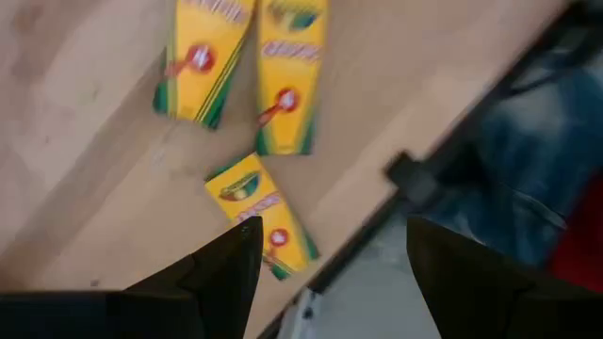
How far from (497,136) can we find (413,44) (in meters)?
0.107

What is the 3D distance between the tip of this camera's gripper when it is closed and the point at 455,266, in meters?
0.044

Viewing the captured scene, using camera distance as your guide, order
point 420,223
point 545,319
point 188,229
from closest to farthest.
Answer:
1. point 545,319
2. point 420,223
3. point 188,229

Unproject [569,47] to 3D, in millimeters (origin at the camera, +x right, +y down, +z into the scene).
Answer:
(194, -92, 221)

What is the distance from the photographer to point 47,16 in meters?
0.142

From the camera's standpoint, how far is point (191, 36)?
14.9cm

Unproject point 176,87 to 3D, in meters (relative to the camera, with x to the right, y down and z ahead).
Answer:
(-0.065, -0.044, 0.156)

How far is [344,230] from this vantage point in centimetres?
23.1

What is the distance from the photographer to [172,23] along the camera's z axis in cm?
15.0

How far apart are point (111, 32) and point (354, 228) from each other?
194mm

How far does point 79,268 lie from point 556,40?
1.178ft

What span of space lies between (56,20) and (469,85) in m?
0.249

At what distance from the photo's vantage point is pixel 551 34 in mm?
218

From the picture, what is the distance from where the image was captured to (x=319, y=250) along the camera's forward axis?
23.1 centimetres

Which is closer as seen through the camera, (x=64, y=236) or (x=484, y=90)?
(x=64, y=236)

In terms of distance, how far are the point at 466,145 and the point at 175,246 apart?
0.734 feet

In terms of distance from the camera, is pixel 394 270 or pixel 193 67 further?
pixel 394 270

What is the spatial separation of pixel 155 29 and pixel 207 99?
0.043 meters

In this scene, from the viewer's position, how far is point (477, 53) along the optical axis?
0.211m

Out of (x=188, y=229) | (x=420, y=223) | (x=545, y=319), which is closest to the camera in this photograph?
(x=545, y=319)

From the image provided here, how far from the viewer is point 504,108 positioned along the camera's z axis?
0.758 ft

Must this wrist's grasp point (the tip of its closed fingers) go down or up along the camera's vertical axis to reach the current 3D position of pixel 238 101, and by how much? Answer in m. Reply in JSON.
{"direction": "up", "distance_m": 0.061}

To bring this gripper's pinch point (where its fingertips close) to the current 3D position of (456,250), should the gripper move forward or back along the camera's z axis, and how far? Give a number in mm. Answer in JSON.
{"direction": "back", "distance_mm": 33}

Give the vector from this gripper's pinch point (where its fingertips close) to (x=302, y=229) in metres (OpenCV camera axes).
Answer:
(-0.011, 0.020, 0.103)

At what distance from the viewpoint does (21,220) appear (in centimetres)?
16.7

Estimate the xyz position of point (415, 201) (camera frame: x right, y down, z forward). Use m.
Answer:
(0.084, 0.022, 0.232)

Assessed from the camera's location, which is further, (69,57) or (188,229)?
(188,229)
